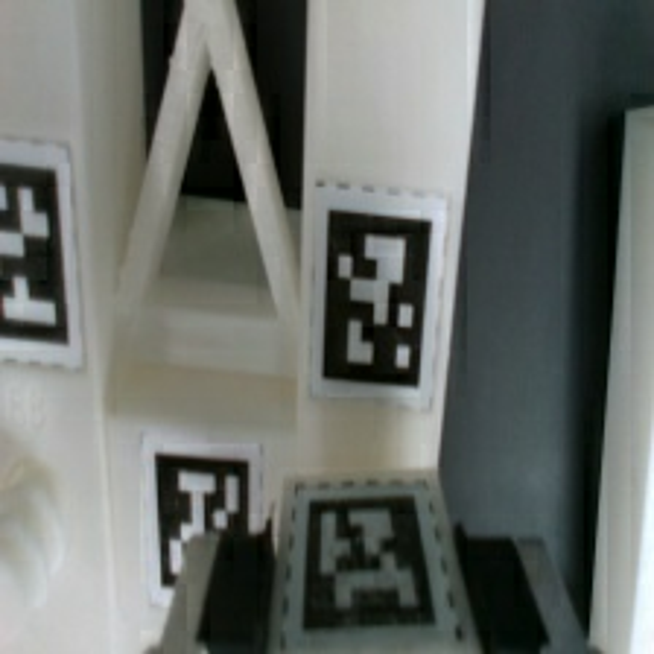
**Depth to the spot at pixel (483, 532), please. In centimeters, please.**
Looks like 22.4 cm.

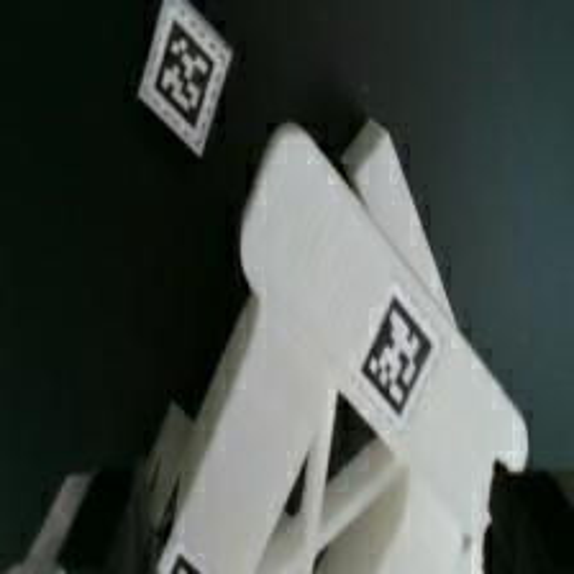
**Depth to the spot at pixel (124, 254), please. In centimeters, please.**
Looks like 22.3 cm.

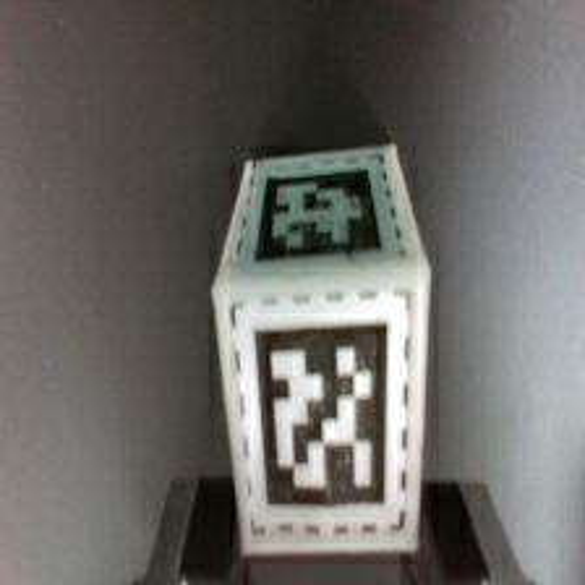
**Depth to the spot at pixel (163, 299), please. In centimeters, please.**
Looks like 9.4 cm.

